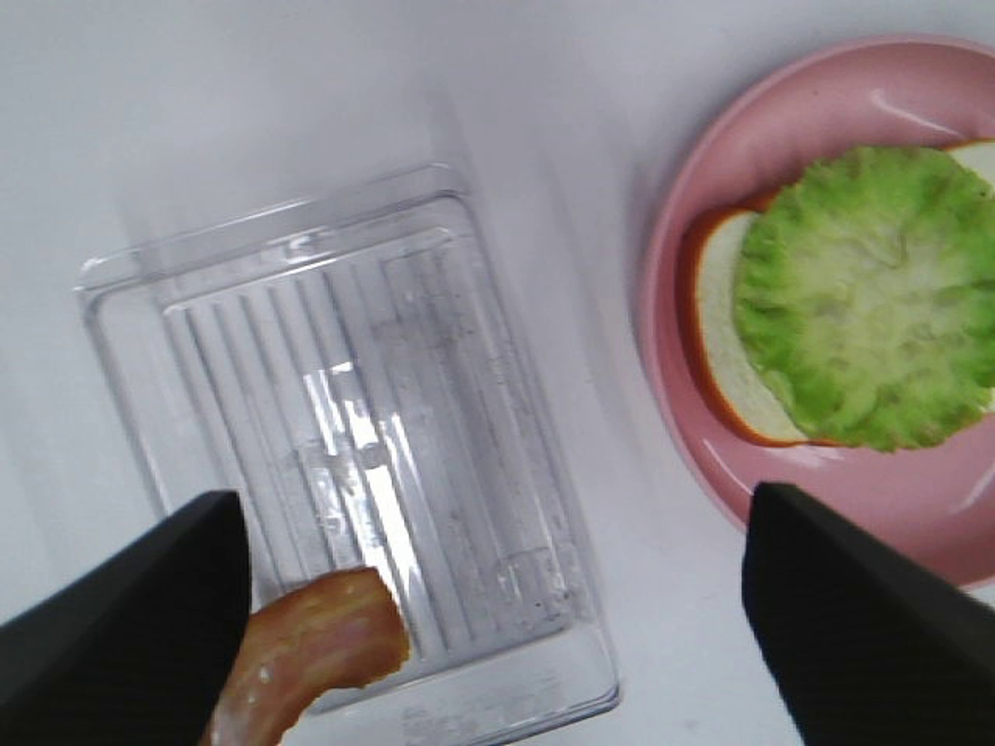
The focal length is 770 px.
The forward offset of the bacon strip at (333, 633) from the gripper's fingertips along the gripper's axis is 6 inches.
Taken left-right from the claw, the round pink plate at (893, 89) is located 6 inches to the right.
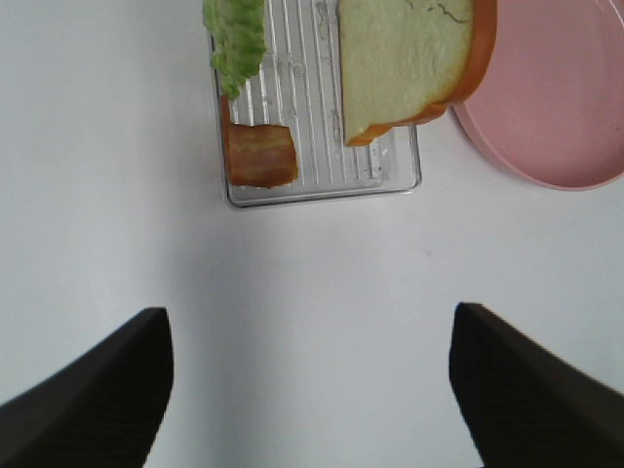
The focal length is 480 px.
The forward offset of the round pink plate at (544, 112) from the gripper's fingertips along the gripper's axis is 12 inches.
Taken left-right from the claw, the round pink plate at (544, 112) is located 8 inches to the right.
